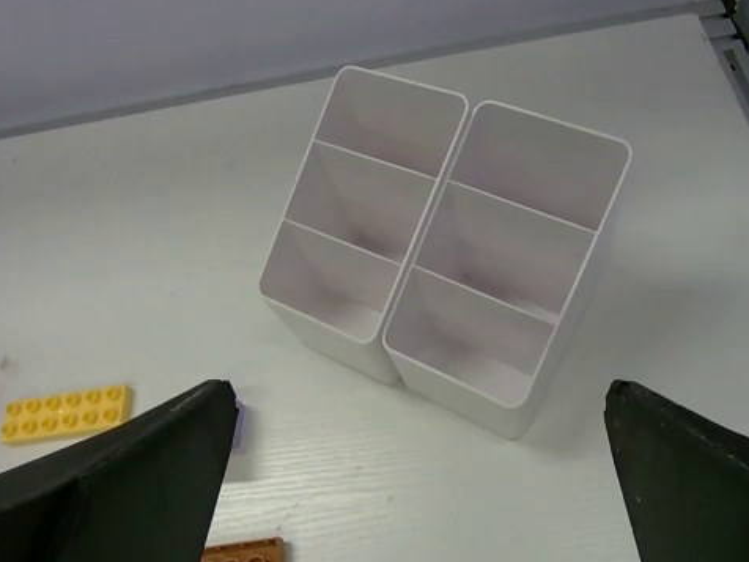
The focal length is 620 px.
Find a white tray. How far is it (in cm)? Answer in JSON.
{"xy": [504, 342], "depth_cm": 39.1}
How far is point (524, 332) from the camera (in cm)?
36.3
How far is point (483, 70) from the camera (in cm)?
56.4
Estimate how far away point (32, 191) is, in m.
0.577
